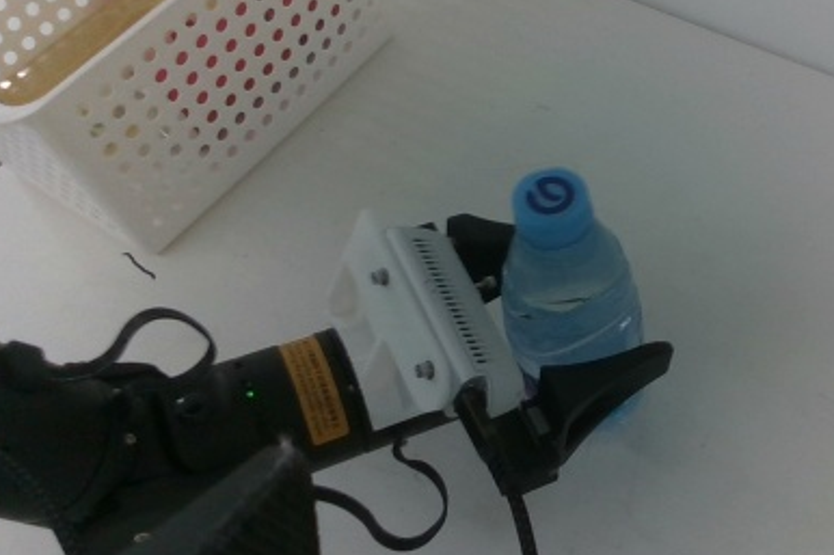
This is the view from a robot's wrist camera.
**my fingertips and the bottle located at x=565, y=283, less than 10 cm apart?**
no

